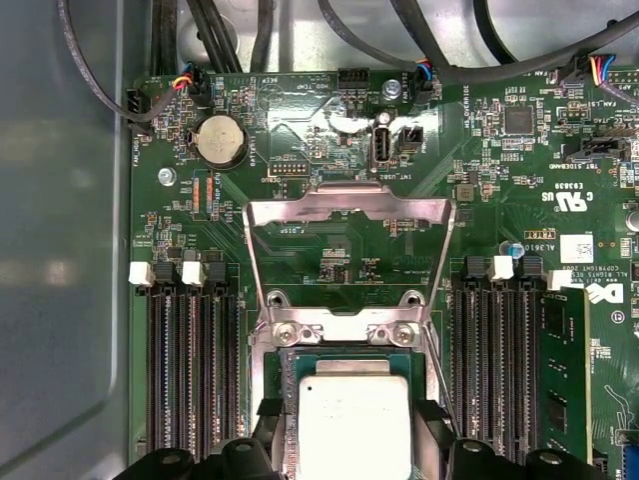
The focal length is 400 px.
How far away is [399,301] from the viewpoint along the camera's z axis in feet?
0.529

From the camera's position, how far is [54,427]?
0.125 m

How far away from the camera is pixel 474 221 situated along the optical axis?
0.161 metres

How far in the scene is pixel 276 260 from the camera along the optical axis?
6.44 inches

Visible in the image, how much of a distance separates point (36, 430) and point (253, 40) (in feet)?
0.572

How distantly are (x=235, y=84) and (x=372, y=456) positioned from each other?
0.516 ft

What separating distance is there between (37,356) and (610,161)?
219mm

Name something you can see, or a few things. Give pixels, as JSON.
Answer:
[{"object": "cover", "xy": [344, 199]}]

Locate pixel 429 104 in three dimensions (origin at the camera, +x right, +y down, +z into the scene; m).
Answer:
(0.046, -0.058, 0.163)

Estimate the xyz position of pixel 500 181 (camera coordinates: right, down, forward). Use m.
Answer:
(0.075, -0.026, 0.161)

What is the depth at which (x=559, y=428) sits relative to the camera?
0.456 feet

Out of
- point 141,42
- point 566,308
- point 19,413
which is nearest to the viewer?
point 19,413

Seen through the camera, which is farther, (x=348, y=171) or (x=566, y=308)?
(x=348, y=171)

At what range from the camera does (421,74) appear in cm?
14.7

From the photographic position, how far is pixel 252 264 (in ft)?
0.536

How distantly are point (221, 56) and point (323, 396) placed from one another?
152mm

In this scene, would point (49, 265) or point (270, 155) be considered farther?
point (270, 155)

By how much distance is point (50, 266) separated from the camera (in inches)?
4.92
